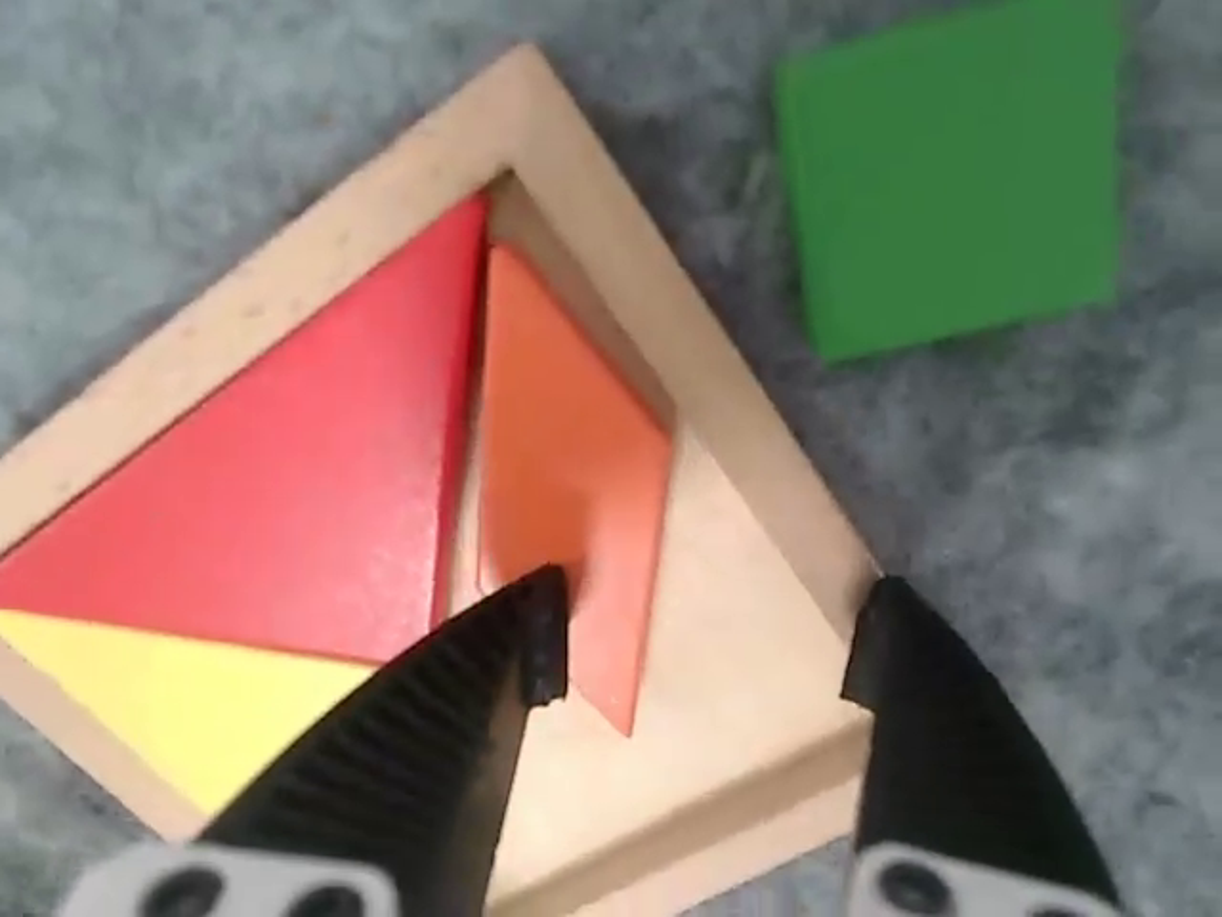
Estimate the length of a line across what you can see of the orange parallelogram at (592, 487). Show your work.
Actual size: about 2.6 cm
Edges: (482, 482), (667, 492)
Size in the image = sqrt((667 - 482)^2 + (492 - 482)^2) = 185 px
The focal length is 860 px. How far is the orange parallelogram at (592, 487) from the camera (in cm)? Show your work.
Distance = focal length * actual size / size in the image = 860 * 2.6 / 185 = 12.1 cm
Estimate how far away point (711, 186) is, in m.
0.11
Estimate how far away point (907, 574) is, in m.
0.13
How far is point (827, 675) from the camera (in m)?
0.14
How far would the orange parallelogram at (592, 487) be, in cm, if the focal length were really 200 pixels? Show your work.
Distance = focal length * actual size / size in the image = 200 * 2.6 / 185 = 2.8 cm
